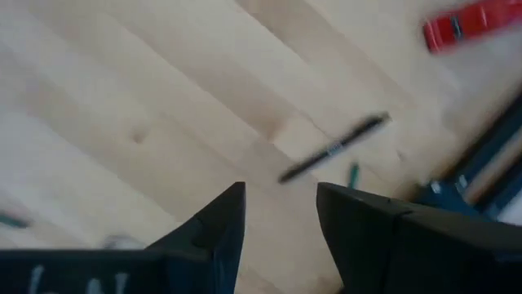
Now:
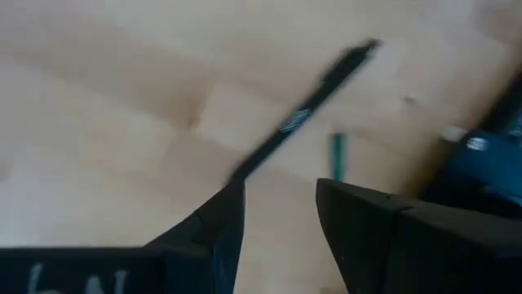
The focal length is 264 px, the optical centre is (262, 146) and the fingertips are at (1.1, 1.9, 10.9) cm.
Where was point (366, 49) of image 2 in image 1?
[380, 120]
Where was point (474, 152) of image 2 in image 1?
[434, 193]
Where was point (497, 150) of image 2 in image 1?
[447, 197]
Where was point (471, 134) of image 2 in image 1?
[433, 182]
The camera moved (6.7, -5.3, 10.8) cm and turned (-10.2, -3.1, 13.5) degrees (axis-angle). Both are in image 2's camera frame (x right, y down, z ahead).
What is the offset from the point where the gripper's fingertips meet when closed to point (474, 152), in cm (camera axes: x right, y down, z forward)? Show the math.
In image 1: (434, 193)
Lens distortion: small
With the camera's turn undone = (434, 193) rotated by (10.2, 3.1, -13.5) degrees = (456, 102)
Parallax in y = 102 - 152 = -50 px
Pixels from centre = 102 - 146 = -44 px
Depth = (focal length · move down - pixels from centre · move ahead) / parallax = (264 · (-5.3) - (-44) · 10.8) / (-50) = (-1399.2 - (-475.2)) / (-50) = -924 / (-50) = 18.5 cm
Right of the camera ≈ 15.1 cm
Down from the camera ≈ 0.4 cm
From the fingertips = (right, down, depth) - fingertips = (15.1, 0.4, 18.5) - (1.1, 1.9, 10.9) = (14.0, -1.5, 7.6) cm
If I closed now, would that point be between the fingertips? no
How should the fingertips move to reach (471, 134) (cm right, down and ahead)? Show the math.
In image 1: (433, 182)
Lens distortion: small
With the camera's turn undone = (433, 182) rotated by (10.2, 3.1, -13.5) degrees = (453, 91)
Parallax in y = 91 - 134 = -43 px
Pixels from centre = 91 - 146 = -55 px
Depth = (focal length · move down - pixels from centre · move ahead) / parallax = (264 · (-5.3) - (-55) · 10.8) / (-43) = (-1399.2 - (-594)) / (-43) = -805.2 / (-43) = 18.7 cm
Right of the camera ≈ 15.0 cm
Down from the camera ≈ -0.8 cm
From the fingertips = (right, down, depth) - fingertips = (15.0, -0.8, 18.7) - (1.1, 1.9, 10.9) = (13.9, -2.7, 7.8) cm
If I closed now, would that point be between the fingertips? no
